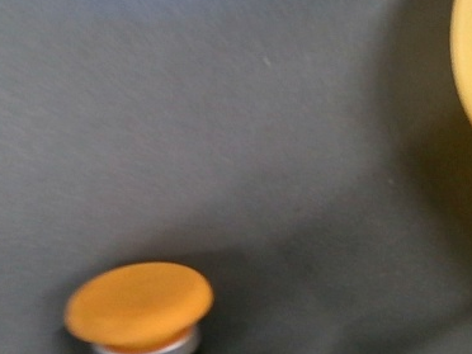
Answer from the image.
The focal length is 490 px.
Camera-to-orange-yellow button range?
0.123 meters
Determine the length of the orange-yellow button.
0.038 meters
